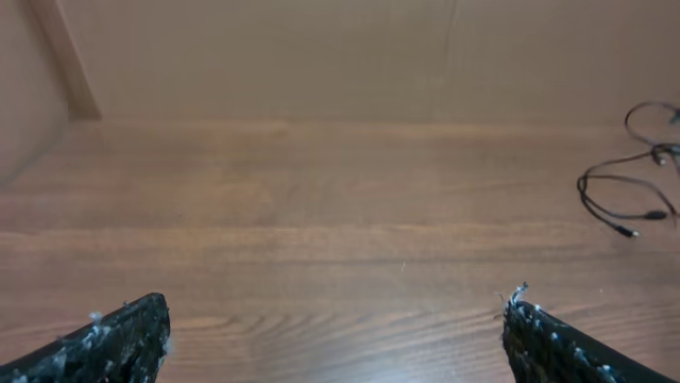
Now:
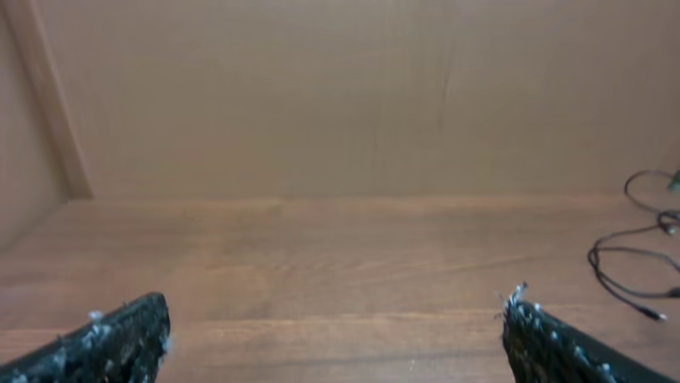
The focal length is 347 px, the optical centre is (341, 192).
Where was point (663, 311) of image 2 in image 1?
[637, 229]
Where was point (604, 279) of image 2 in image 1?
[588, 202]
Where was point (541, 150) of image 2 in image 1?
[545, 79]
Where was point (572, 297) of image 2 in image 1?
[556, 216]
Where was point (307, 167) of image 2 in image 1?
[310, 92]
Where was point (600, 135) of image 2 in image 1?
[608, 65]
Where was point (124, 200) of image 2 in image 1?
[132, 122]
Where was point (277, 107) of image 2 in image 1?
[280, 27]
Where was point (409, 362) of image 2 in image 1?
[401, 264]
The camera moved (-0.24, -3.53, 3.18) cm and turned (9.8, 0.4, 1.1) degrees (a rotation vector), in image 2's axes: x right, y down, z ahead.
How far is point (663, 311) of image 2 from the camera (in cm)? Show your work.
In image 1: (637, 229)
Lens distortion: small
Corrected for the turn = (637, 229) rotated by (-9.8, -0.4, -1.1) degrees = (644, 284)
Disparity in y = 284 - 311 = -27 px
Pixels from centre = 284 - 192 = 92 px
Depth = (focal length · move down - pixels from centre · move ahead) / disparity = (347 · (-3.53) - 92 · 3.18) / (-27) = (-1224.91 - 292.56) / (-27) = -1517.47 / (-27) = 56.2 cm
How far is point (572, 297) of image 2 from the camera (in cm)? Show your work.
In image 1: (556, 216)
Lens distortion: small
Corrected for the turn = (556, 216) rotated by (-9.8, -0.4, -1.1) degrees = (559, 272)
Disparity in y = 272 - 297 = -25 px
Pixels from centre = 272 - 192 = 80 px
Depth = (focal length · move down - pixels from centre · move ahead) / disparity = (347 · (-3.53) - 80 · 3.18) / (-25) = (-1224.91 - 254.4) / (-25) = -1479.31 / (-25) = 59.2 cm
